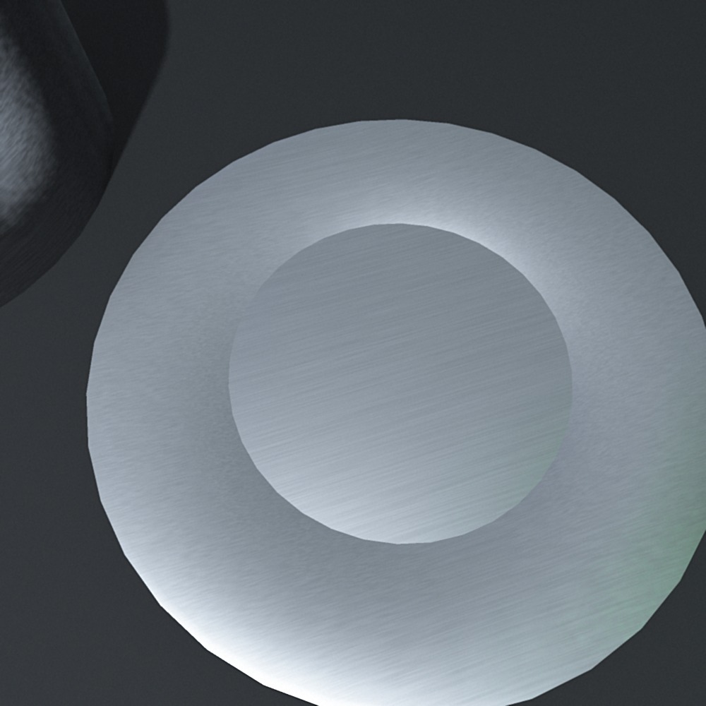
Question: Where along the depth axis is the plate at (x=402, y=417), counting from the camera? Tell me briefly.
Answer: The plate at (x=402, y=417) sits 21 cm from the camera.

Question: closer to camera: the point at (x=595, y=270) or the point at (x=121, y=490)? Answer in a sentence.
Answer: For the point at (x=595, y=270) versus the point at (x=121, y=490), closer to the camera is the point at (x=121, y=490).

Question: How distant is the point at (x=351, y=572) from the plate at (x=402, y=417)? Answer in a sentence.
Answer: The actual distance between the plate at (x=402, y=417) and the point at (x=351, y=572) is close to 6 cm.

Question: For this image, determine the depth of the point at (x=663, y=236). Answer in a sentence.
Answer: Measured from the camera, the point at (x=663, y=236) is 24 cm away.

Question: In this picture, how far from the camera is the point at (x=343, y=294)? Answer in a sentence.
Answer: From the viewpoint of this photo, the point at (x=343, y=294) is 23 cm away.

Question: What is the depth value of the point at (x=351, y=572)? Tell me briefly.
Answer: The depth of the point at (x=351, y=572) is 18 cm.

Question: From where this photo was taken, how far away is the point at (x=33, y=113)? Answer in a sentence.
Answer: Measured from the camera, the point at (x=33, y=113) is 20 cm away.

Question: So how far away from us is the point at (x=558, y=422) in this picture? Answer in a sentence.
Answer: The point at (x=558, y=422) lies at roughly 21 cm from the camera.

